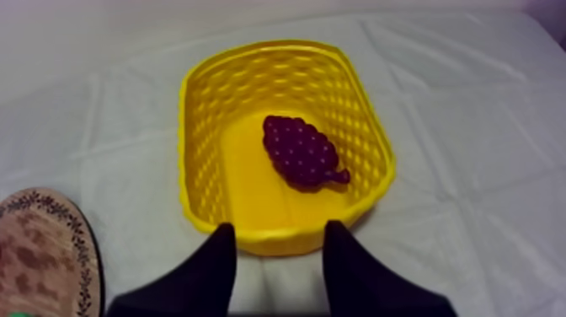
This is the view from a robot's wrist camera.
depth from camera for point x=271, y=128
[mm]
369 millimeters

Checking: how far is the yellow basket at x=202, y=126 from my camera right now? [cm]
35.5 centimeters

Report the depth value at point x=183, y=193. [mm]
247 millimeters

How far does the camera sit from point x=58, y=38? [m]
0.443 meters

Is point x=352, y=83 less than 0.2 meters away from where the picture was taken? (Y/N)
N

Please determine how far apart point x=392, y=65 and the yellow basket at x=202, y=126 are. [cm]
30.0 centimeters

